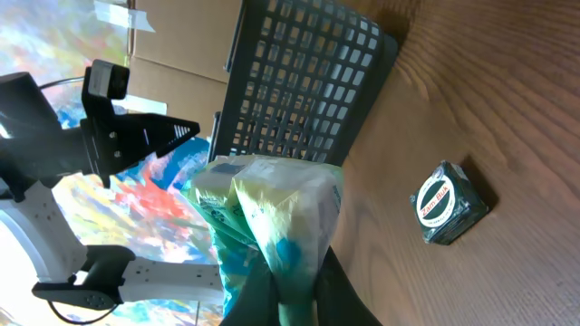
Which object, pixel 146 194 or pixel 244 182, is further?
pixel 146 194

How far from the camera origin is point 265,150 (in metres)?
0.599

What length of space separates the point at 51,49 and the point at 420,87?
102.1 cm

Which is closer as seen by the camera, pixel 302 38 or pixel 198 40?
pixel 302 38

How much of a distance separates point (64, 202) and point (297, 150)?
1.082 m

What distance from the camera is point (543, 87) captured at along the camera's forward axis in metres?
0.245

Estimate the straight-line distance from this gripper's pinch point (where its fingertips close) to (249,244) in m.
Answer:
0.015

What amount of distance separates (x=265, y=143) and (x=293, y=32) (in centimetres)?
21.4

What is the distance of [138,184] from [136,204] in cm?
10.3

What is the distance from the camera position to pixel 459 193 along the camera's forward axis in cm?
27.2

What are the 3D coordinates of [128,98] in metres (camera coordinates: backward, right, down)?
(-0.921, -0.501, -0.201)

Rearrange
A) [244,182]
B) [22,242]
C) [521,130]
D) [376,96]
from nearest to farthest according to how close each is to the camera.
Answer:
[244,182], [521,130], [22,242], [376,96]

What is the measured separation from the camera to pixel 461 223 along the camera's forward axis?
27.3 cm

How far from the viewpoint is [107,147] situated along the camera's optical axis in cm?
33.4

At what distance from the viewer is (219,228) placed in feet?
0.317

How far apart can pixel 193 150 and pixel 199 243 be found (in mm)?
481

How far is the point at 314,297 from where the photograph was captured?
3.02 inches

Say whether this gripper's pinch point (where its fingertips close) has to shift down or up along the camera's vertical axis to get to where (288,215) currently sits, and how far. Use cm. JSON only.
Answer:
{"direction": "up", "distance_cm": 2.2}

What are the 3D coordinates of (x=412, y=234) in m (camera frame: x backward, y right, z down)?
(-0.360, 0.154, 0.089)

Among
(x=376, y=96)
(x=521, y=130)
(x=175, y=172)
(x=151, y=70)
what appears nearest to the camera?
(x=521, y=130)

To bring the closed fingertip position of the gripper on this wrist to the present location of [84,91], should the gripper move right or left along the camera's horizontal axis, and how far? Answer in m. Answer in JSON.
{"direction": "left", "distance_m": 0.234}

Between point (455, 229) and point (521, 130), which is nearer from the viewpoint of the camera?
point (521, 130)

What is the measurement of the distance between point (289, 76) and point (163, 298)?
446mm

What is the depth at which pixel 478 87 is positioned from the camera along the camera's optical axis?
31.6cm

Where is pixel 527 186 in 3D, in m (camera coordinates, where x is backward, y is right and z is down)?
(-0.235, 0.194, 0.020)

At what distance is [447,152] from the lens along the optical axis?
0.337 meters

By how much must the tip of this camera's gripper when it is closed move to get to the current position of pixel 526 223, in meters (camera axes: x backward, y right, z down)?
(-0.134, 0.189, 0.013)
